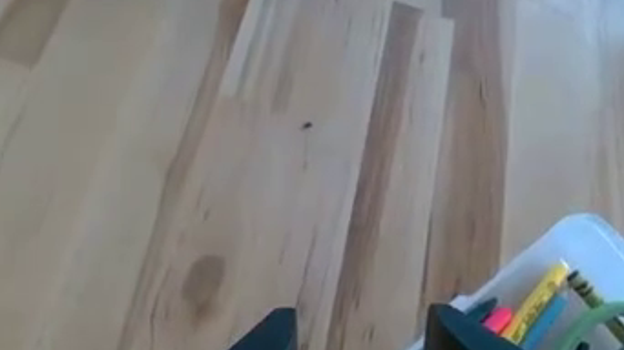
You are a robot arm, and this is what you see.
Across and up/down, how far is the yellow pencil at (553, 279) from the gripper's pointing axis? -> Right 123 millimeters and down 80 millimeters.
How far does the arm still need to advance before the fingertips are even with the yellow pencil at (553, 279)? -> Around 190 millimeters.
